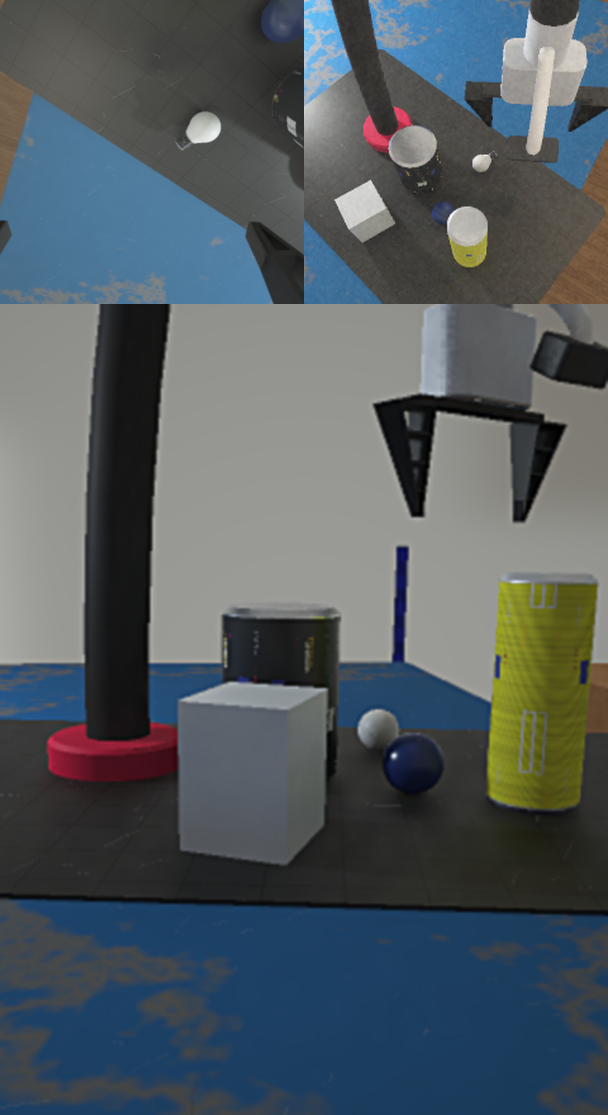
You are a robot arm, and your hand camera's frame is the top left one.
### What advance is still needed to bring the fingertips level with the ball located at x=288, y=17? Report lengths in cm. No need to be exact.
Approximately 13 cm.

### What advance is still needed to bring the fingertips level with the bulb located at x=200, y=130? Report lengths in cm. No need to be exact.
Approximately 14 cm.

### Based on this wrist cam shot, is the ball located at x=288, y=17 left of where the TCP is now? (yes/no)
no

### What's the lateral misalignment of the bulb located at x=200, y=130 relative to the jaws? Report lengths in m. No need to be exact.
0.06 m to the right or so.

